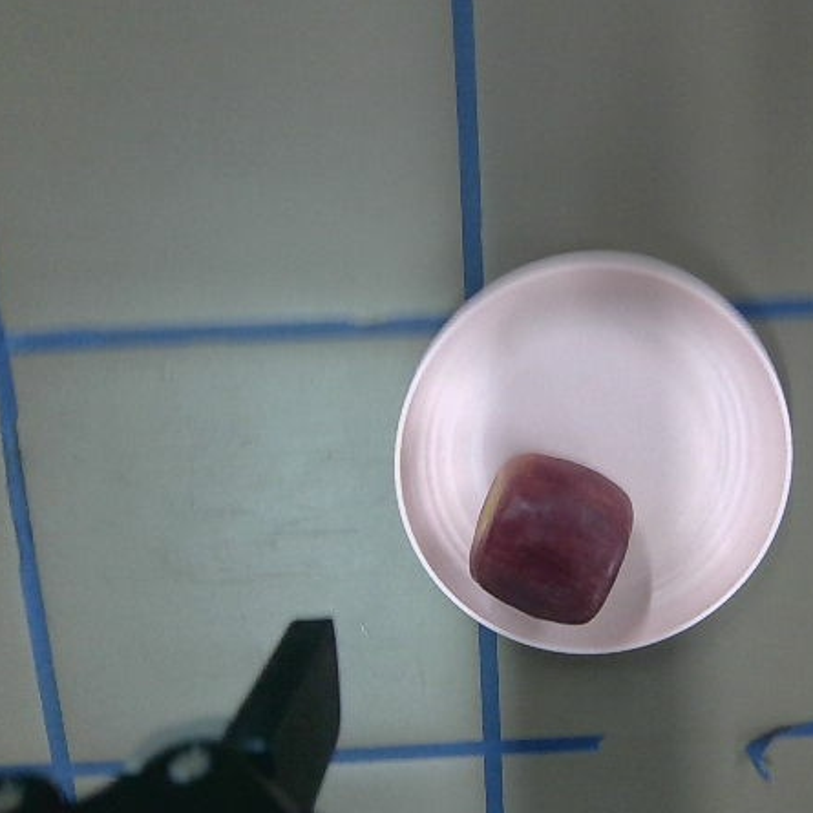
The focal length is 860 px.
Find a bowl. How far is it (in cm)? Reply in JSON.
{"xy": [598, 358], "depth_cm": 43.8}
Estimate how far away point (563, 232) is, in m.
0.43
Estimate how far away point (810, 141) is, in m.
0.42
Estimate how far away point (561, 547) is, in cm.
37.6
